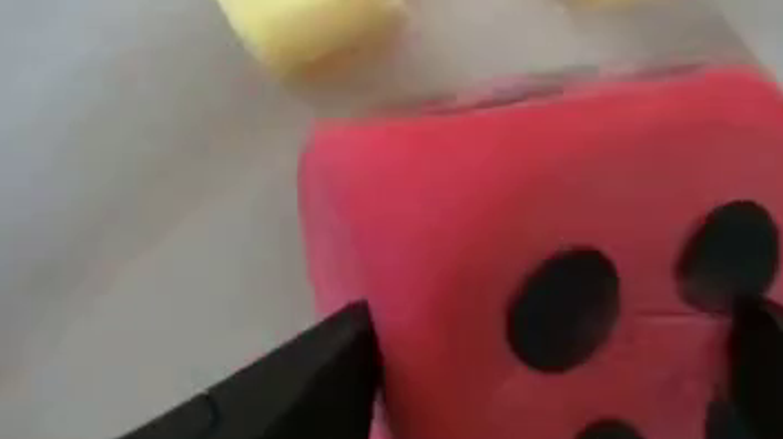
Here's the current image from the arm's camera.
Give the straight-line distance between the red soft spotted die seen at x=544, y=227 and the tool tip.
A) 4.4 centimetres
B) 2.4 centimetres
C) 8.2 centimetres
B
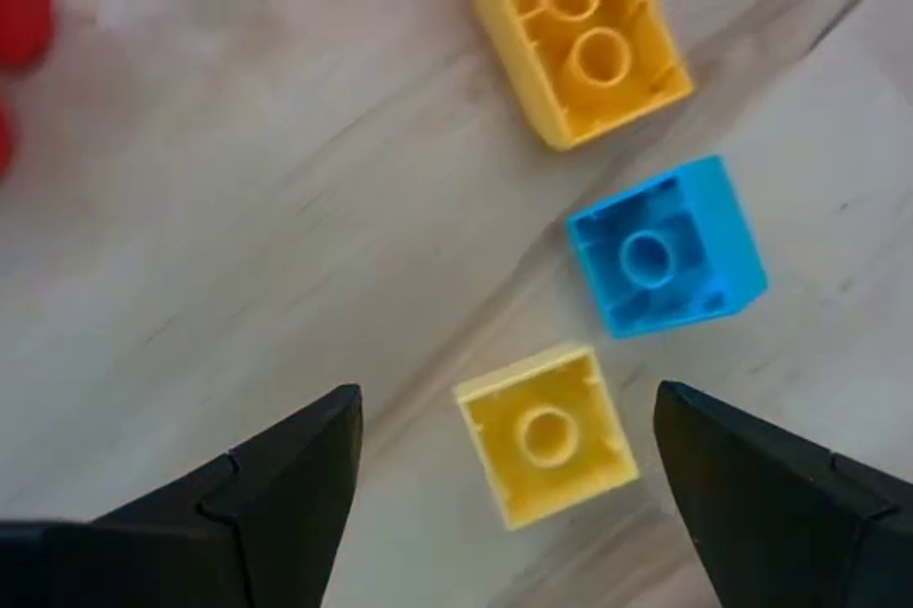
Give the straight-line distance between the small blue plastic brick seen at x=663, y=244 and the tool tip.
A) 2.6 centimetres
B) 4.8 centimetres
B
